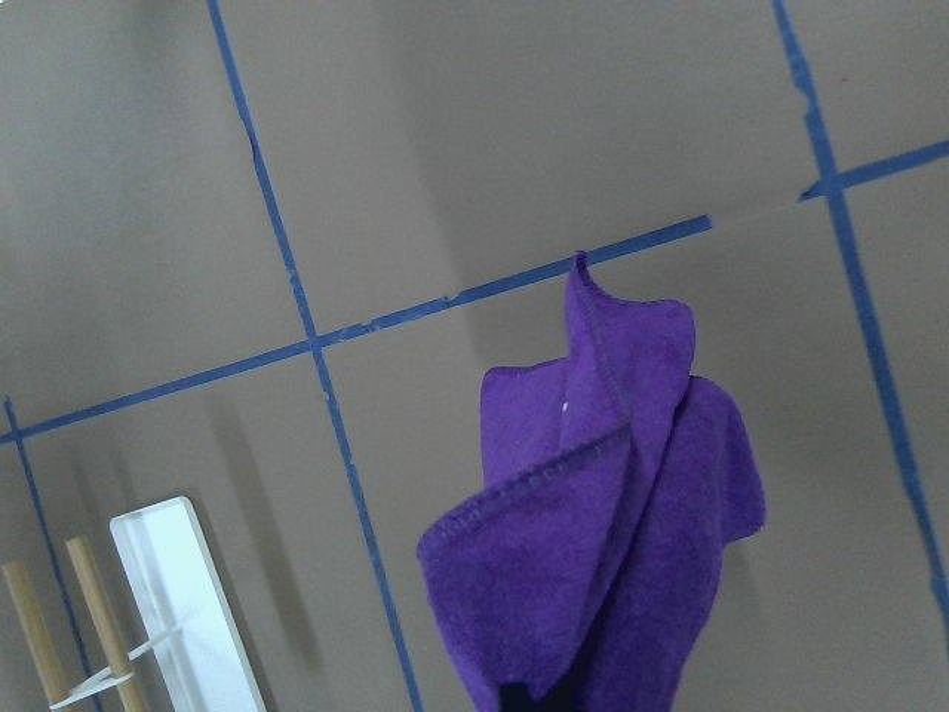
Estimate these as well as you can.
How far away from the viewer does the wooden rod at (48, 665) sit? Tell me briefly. I'd say 0.556 metres.
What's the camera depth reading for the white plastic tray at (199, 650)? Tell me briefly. About 0.667 metres from the camera.
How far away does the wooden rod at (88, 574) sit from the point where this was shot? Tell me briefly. Roughly 0.564 metres.
